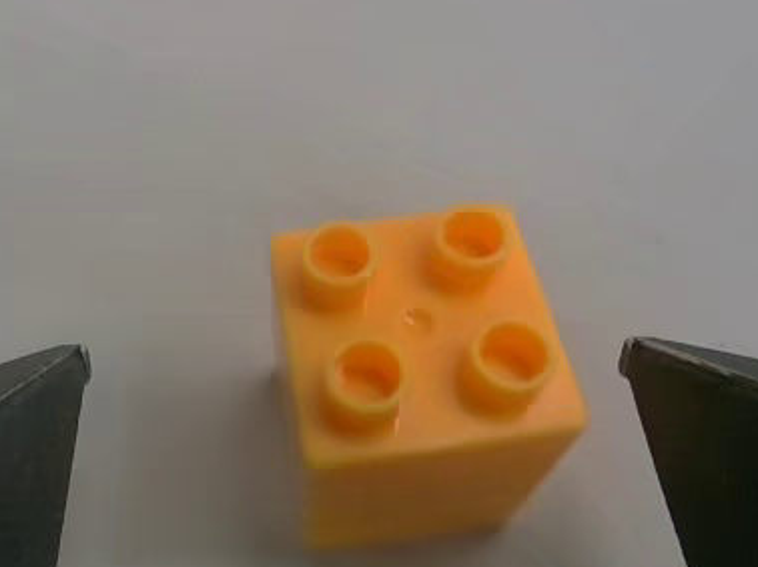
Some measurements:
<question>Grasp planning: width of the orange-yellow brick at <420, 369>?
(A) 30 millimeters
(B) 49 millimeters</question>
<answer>A</answer>
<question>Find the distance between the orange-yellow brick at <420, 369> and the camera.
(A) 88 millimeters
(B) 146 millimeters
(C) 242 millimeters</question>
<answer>A</answer>
